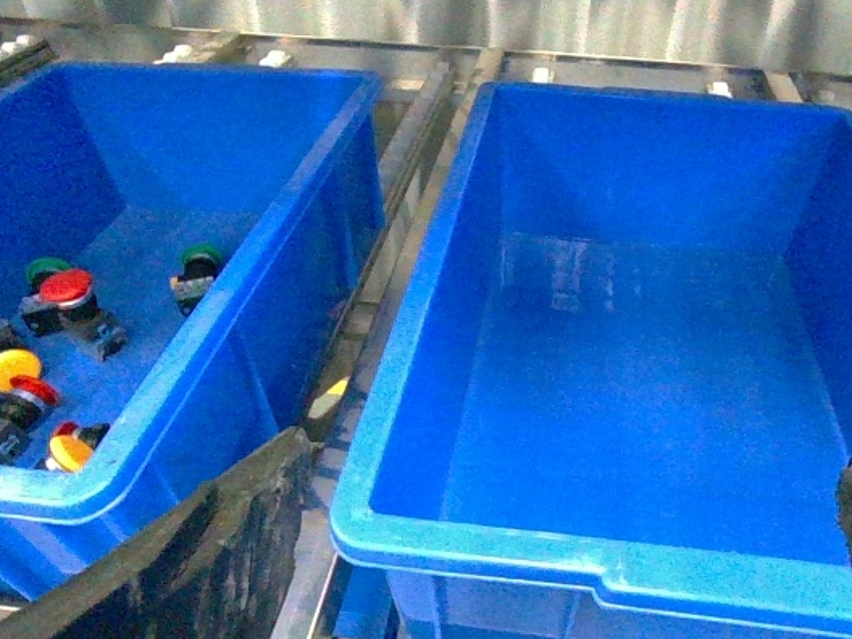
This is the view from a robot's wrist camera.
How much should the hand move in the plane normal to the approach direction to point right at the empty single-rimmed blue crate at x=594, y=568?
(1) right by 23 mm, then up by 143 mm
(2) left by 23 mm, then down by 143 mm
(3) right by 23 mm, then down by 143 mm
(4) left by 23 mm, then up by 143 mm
3
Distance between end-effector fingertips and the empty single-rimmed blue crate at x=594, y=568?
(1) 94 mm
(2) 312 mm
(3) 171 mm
3
